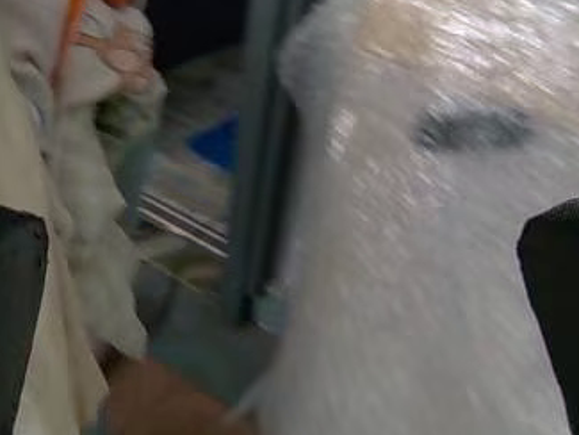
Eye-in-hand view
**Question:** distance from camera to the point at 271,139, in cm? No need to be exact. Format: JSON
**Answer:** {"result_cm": 105}

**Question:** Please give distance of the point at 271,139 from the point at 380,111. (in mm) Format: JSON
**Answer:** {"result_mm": 687}

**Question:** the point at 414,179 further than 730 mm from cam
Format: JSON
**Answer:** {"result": false}

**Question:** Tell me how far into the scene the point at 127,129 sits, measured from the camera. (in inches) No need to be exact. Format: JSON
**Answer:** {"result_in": 20}

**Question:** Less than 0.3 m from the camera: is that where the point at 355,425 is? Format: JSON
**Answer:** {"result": false}

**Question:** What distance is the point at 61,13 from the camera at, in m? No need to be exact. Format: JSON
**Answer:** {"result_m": 0.41}

